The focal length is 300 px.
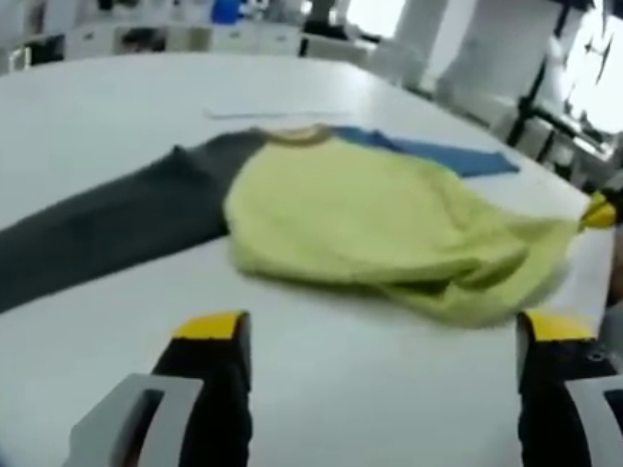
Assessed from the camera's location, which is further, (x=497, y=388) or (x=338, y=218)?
(x=338, y=218)

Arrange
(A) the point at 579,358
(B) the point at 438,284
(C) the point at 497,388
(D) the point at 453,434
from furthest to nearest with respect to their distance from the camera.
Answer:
(B) the point at 438,284 > (C) the point at 497,388 > (D) the point at 453,434 > (A) the point at 579,358

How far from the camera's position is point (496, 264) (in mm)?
240

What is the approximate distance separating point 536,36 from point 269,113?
4690 millimetres

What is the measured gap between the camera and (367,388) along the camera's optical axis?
0.174m

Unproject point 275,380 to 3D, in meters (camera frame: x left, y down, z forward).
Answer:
(0.026, 0.090, 0.172)

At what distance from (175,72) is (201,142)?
1.455 feet

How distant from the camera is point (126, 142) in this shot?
1.162 feet

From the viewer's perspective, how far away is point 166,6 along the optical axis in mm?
1574

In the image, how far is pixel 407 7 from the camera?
3.425 metres

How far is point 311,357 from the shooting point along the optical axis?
0.619 feet

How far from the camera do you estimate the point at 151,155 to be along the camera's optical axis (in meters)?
0.342

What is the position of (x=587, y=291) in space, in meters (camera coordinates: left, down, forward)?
(-0.335, 0.092, 0.259)

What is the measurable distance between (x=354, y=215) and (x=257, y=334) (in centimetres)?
16.8

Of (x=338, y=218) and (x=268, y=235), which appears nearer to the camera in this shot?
(x=268, y=235)

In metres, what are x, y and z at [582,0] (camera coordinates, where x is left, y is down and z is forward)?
(-3.581, -3.174, 1.934)

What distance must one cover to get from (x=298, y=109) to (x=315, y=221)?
1.165 feet

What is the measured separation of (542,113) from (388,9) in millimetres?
4840

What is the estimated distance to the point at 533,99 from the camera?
2.501ft

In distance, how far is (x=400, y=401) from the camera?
16.8 centimetres

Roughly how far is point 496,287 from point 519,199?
290mm

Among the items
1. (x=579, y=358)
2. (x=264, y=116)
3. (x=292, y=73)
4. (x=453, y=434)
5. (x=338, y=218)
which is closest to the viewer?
(x=579, y=358)
